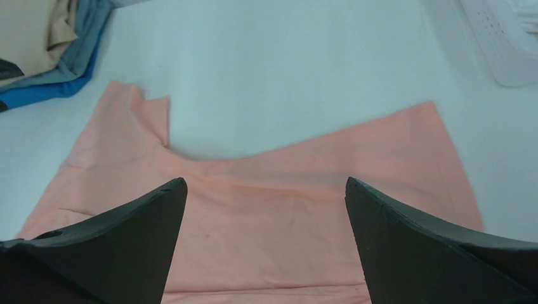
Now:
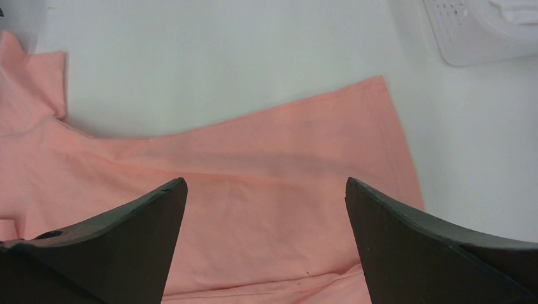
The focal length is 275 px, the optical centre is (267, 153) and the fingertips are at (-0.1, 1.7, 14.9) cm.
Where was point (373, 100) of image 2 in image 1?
[423, 123]
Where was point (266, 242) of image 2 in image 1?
[326, 249]
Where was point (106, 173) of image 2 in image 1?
[197, 188]
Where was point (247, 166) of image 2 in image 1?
[309, 183]
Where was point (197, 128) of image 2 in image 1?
[267, 152]
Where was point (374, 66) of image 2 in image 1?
[426, 93]
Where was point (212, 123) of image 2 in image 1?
[279, 147]
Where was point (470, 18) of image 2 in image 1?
[511, 45]
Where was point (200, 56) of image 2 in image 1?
[270, 92]
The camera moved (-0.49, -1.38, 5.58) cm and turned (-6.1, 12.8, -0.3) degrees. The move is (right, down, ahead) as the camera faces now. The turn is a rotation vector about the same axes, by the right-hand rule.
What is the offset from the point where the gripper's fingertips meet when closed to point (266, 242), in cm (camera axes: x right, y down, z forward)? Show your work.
Match in image 1: (326, 249)
Lens distortion: small
With the camera's turn undone = (326, 249) rotated by (6.1, -12.8, 0.3) degrees = (262, 216)
Shift in y = 216 - 242 = -26 px
Pixels from centre = 216 - 153 = 63 px
Depth = (focal length * move down - pixels from centre * move ahead) / shift = (275 * (-1.38) - 63 * 5.58) / (-26) = (-379.5 - 351.54) / (-26) = -731.04 / (-26) = 28.1 cm
Right of the camera = (x - centre x) * depth / focal length = (266 - 267) * 28.1 / 275 = -0.1 cm
Down from the camera = (y - centre y) * depth / focal length = (242 - 153) * 28.1 / 275 = 9.1 cm
Offset = (right, down, depth) - fingertips = (-0.1, 9.1, 28.1) - (-0.1, 1.7, 14.9) = (0.0, 7.4, 13.2) cm
Between the fingers? no
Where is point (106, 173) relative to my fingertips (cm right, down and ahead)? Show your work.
Match in image 1: (197, 188)
Lens distortion: small
With the camera's turn undone = (197, 188) rotated by (6.1, -12.8, 0.3) degrees = (127, 160)
Shift in x = 127 - 106 = 21 px
Pixels from centre = 127 - 267 = -140 px
Depth = (focal length * move right - pixels from centre * move ahead) / shift = (275 * (-0.49) - (-140) * 5.58) / 21 = (-134.75 - (-781.2)) / 21 = 646.45 / 21 = 30.8 cm
Right of the camera ≈ -18.2 cm
Down from the camera ≈ 2.3 cm
Offset = (right, down, depth) - fingertips = (-18.2, 2.3, 30.8) - (-0.1, 1.7, 14.9) = (-18.1, 0.6, 15.9) cm
Between the fingers? no
